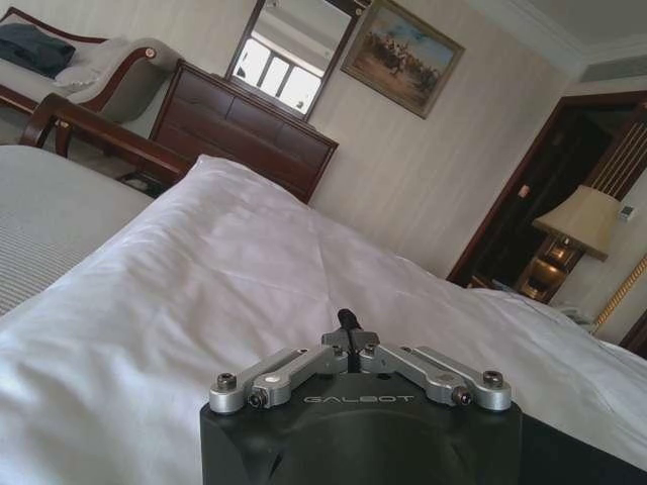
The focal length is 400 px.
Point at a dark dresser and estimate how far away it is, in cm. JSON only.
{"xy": [209, 116], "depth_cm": 264.4}
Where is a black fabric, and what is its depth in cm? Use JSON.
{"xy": [38, 53], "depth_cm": 235.1}
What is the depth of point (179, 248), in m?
0.573
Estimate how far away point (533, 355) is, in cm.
104.7
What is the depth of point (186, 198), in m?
0.831
